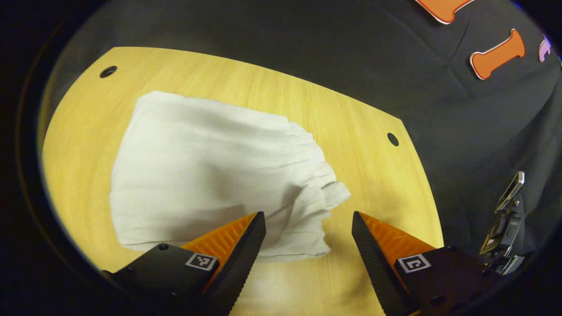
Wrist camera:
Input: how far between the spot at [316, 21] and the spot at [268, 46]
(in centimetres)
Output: Approximately 12 cm.
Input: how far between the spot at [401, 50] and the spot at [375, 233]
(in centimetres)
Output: Approximately 42 cm.
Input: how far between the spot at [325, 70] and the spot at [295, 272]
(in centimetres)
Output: Approximately 46 cm.
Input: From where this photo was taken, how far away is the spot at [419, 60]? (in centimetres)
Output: Approximately 27 cm.
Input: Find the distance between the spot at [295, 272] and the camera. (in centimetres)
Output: Approximately 20 cm.
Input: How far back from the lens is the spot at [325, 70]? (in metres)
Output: Approximately 0.37 m.
